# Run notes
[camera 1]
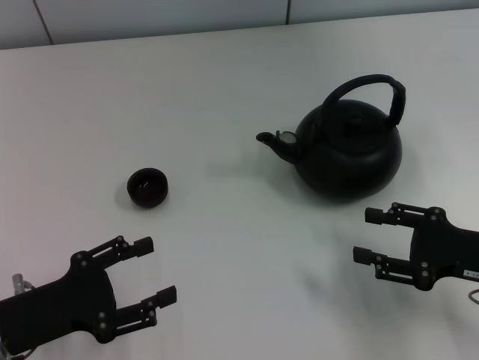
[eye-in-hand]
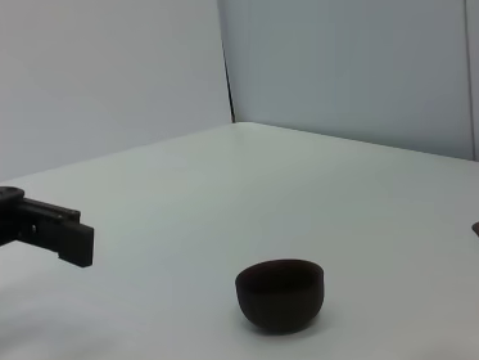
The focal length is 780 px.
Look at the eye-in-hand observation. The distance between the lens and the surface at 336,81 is 85.9 centimeters.
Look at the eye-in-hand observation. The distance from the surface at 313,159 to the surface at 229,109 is 25.3 centimeters.
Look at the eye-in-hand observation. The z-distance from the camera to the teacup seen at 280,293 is 46.4 centimeters.
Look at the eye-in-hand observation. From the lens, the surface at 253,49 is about 96.5 centimeters away.
